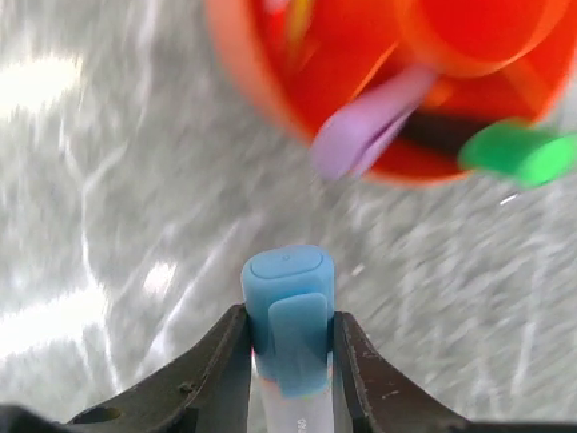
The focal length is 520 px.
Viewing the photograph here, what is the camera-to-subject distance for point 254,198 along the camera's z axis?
28.4 centimetres

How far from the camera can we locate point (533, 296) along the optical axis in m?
0.358

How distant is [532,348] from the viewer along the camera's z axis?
370 millimetres

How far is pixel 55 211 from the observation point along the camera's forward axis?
257 mm

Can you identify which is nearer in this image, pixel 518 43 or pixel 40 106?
pixel 518 43

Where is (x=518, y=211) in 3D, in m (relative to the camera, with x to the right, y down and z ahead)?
(0.152, -0.003, 0.337)

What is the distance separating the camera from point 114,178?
10.31 inches

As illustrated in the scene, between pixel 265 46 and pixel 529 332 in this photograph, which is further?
pixel 529 332

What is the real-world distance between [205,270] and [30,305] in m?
0.088

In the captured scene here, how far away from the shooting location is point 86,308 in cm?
27.2

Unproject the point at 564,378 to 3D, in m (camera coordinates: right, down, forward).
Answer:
(0.216, 0.127, 0.388)

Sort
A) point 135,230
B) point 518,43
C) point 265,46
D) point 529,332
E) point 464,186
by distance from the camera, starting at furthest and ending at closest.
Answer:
point 529,332
point 464,186
point 135,230
point 265,46
point 518,43

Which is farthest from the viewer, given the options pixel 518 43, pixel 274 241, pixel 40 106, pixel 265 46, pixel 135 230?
pixel 274 241

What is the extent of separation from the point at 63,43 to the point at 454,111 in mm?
180

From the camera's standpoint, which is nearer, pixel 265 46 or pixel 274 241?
pixel 265 46

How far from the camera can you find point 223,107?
10.58 inches

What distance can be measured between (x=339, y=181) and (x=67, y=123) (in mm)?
140

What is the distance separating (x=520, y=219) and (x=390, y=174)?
0.174m

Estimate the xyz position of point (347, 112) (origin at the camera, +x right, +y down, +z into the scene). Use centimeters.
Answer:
(1.9, -3.3, 17.0)

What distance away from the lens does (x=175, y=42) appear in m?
0.256

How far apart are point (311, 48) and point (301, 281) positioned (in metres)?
0.125

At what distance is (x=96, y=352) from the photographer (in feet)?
0.914

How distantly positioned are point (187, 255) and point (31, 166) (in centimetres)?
8.5
